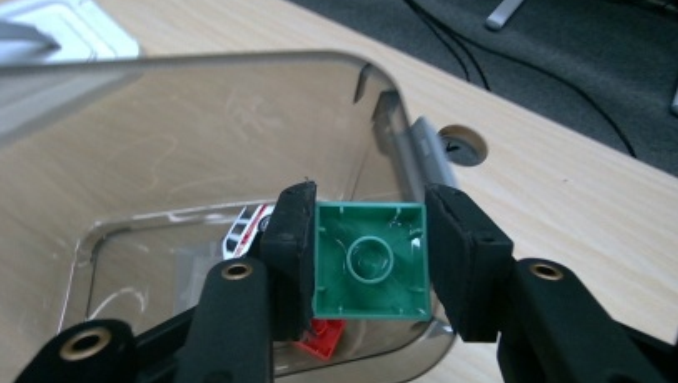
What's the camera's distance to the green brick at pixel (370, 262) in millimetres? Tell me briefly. Roughly 101 millimetres from the viewpoint.
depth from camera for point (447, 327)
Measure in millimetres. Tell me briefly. The camera is 120 millimetres from point (447, 327).
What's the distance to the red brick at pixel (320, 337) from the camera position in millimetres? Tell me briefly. It's roughly 217 millimetres from the lens.
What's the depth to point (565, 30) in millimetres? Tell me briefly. It's about 1545 millimetres away.
